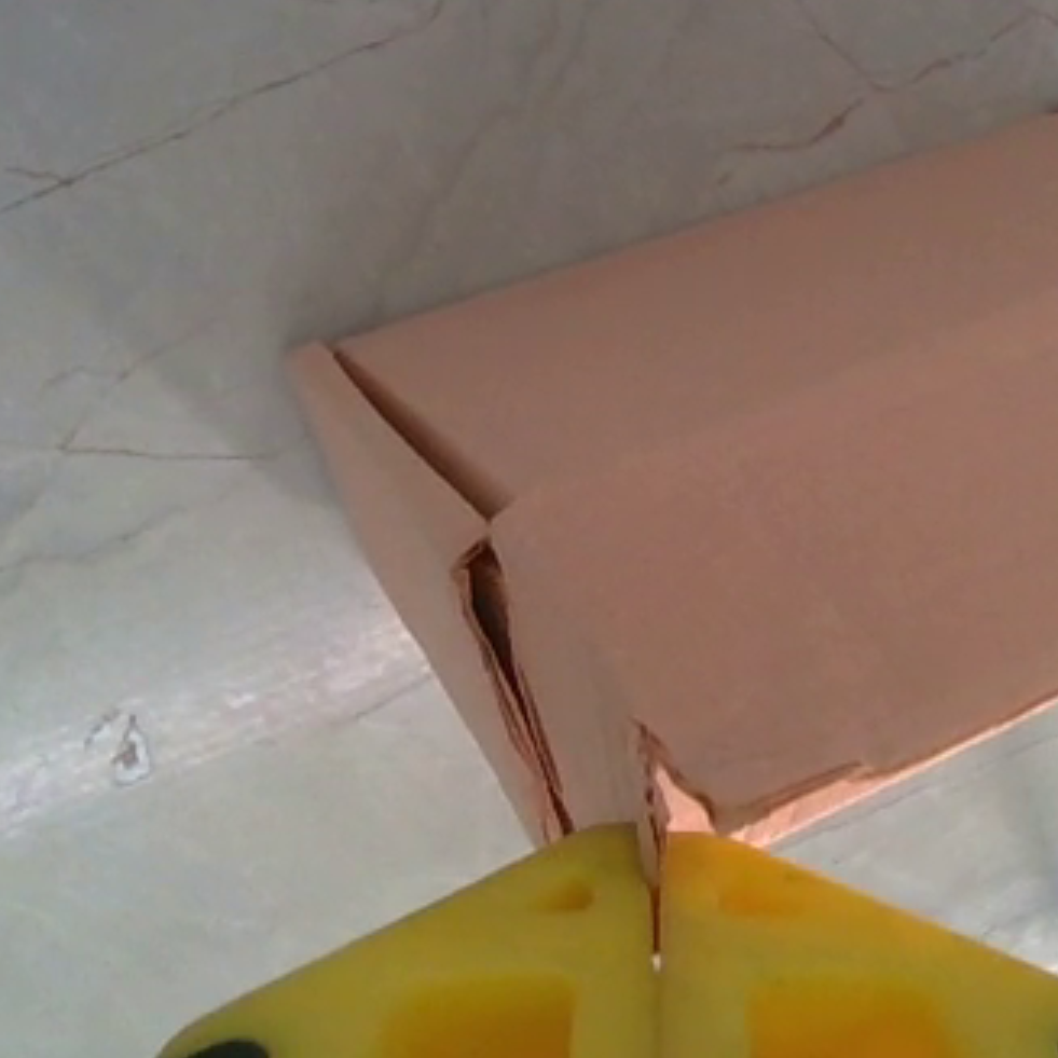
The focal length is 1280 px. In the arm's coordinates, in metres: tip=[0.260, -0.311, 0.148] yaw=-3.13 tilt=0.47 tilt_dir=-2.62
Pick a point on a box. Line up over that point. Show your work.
Box: pixel (755, 506)
Where the gripper would land: (556, 770)
Gap right in the picture ≈ 0.013 m
Gap up in the picture ≈ 0.025 m
Picture right, in the arm's axes = (cos(yaw), sin(yaw)) = (cos(-3.13), sin(-3.13)) = (-1.000, -0.012)
Picture up, in the arm's axes = (-sin(yaw), cos(yaw)) = (0.012, -1.000)
Move = gap right · picture right + gap up · picture up = 0.013 · (-1.000, -0.012) + 0.025 · (0.012, -1.000) = (-0.013, -0.025) m
New position = tip + move = (0.260, -0.311) + (-0.013, -0.025) = (0.247, -0.336) m
Length of the move = √((-0.013)² + (-0.025)²) = 0.028 m
Lined up to begin with (within 0.02 m)? 0.028 ≥ 0.02, so no
